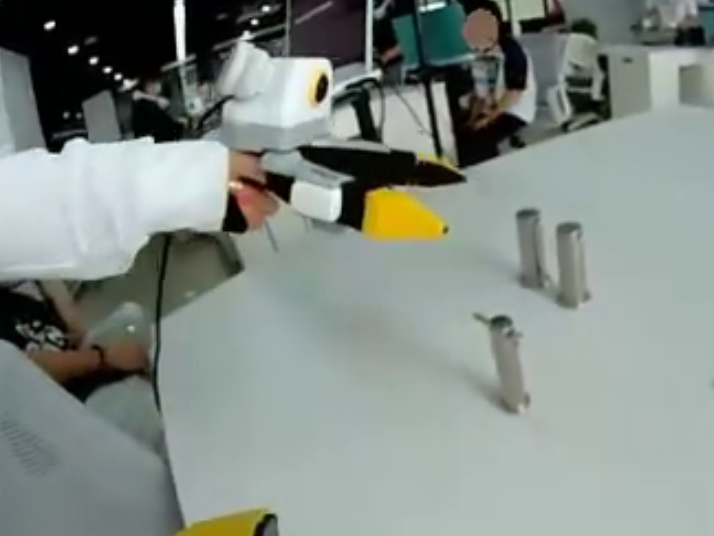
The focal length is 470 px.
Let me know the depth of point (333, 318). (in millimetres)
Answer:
430
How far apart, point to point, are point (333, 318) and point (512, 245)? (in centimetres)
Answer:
19.0
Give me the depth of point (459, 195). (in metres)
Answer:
0.625
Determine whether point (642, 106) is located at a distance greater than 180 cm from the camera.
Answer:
Yes.
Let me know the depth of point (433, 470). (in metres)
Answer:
0.241
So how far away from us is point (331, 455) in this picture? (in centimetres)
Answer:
27.9
